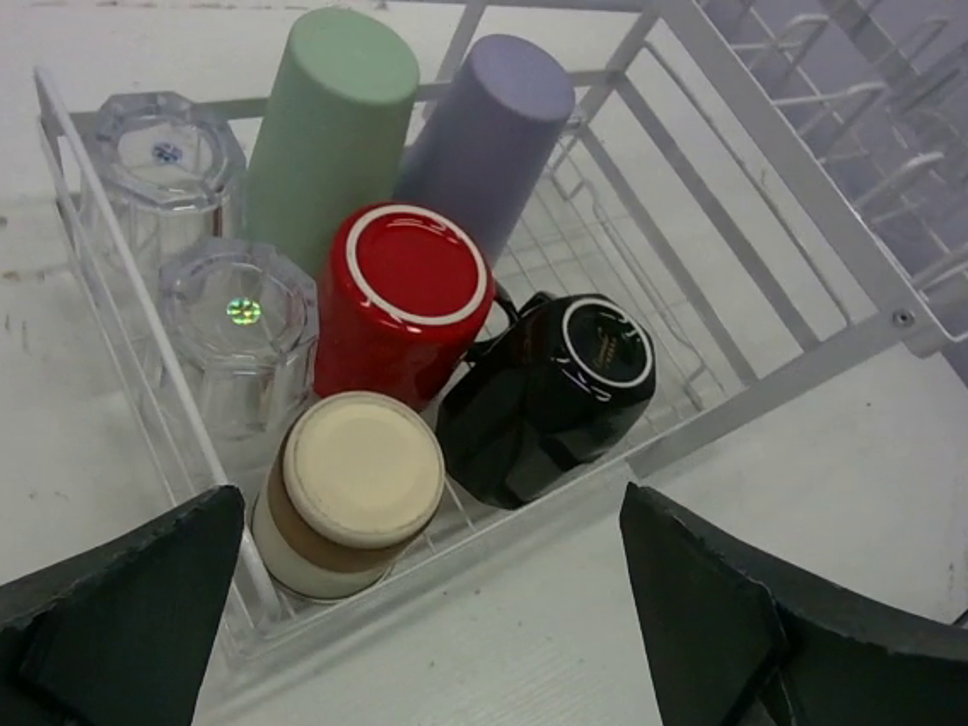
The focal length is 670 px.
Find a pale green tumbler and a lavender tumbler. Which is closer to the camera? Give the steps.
Pale green tumbler: pixel (332, 137), depth ≈ 29.9 cm
Lavender tumbler: pixel (475, 163), depth ≈ 35.2 cm
Depths: 29.9 < 35.2
Answer: pale green tumbler
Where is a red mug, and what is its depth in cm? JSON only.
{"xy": [407, 289], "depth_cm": 30.3}
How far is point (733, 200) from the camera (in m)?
0.673
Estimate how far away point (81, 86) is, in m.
0.439
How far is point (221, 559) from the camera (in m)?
0.135
